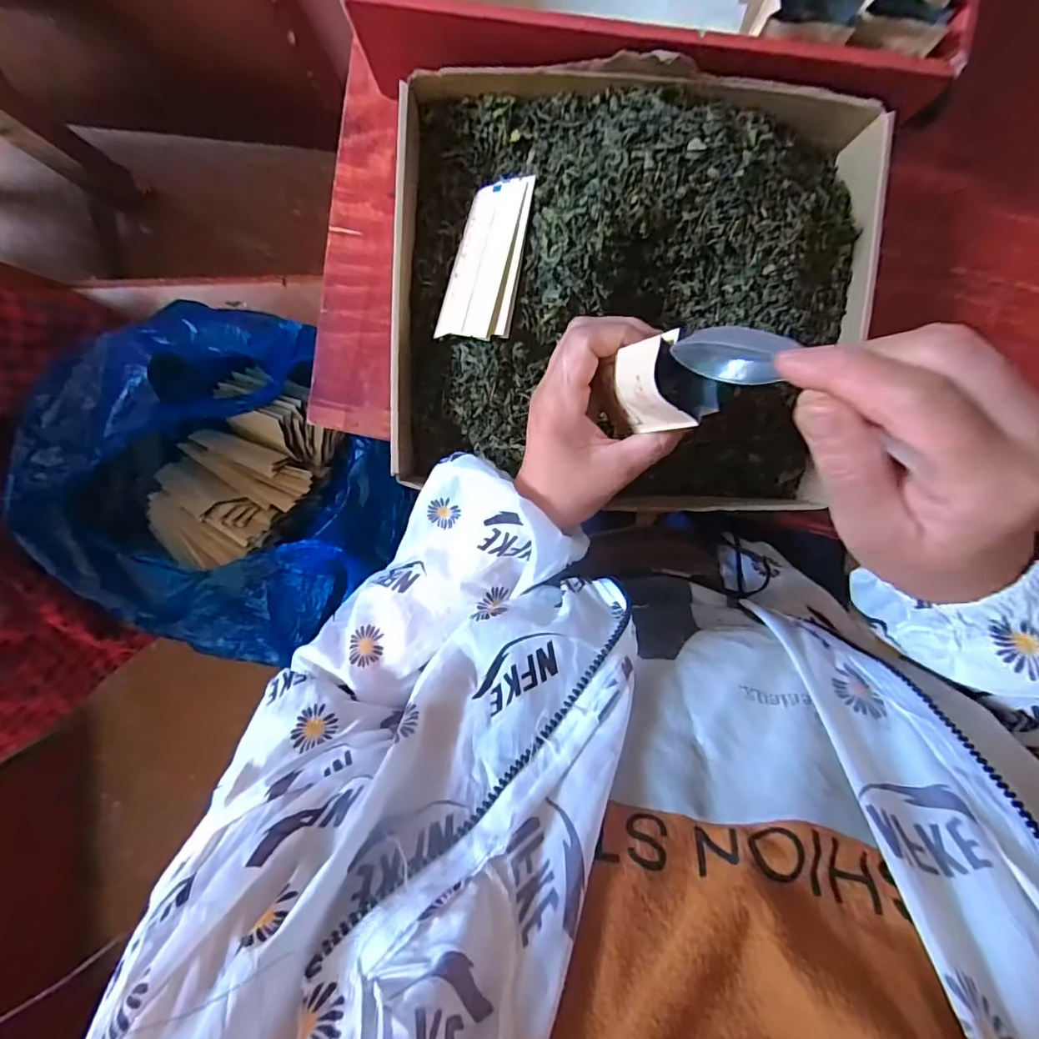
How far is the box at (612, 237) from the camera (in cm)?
38.0
